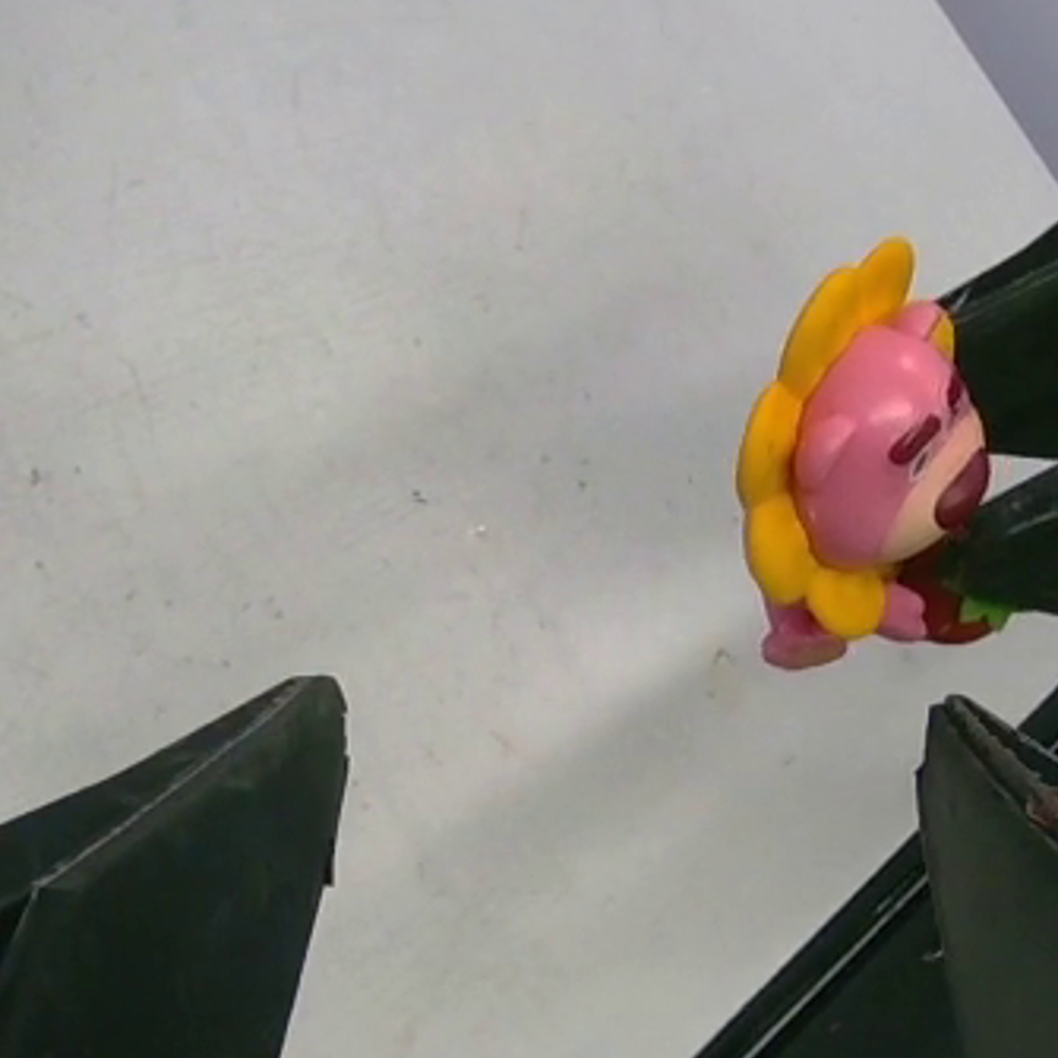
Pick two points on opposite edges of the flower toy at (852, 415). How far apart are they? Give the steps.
Real span ≈ 5.4 cm
Endpoints: (831, 276), (887, 635)
Apparent span = √((887 - 831)² + (635 - 276)²) = 363 px
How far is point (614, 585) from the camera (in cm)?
47.3
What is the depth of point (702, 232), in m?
0.567
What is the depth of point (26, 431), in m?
0.375
